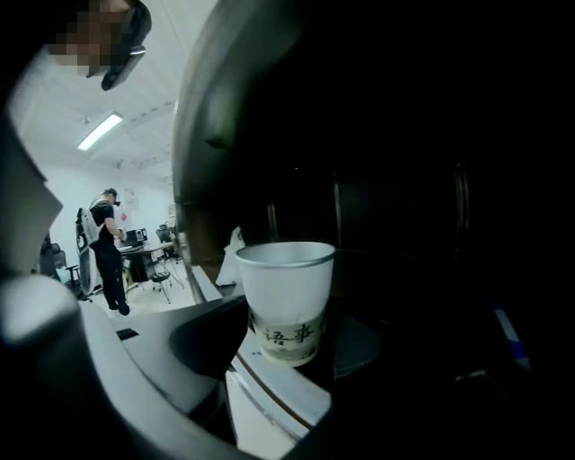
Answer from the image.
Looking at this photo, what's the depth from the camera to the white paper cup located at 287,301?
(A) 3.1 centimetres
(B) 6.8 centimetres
B
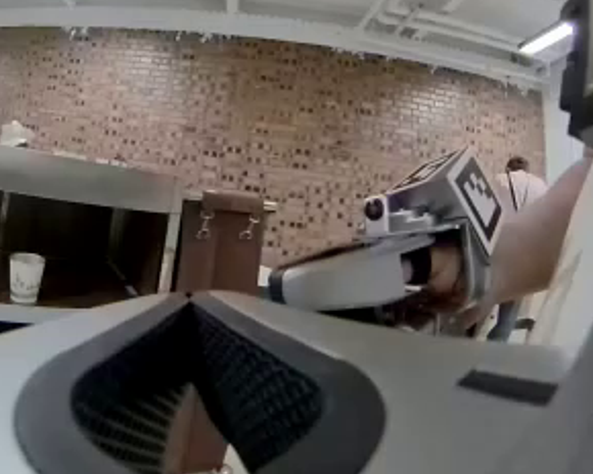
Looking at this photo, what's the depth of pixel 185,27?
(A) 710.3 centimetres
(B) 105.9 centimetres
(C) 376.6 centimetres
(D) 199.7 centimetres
D
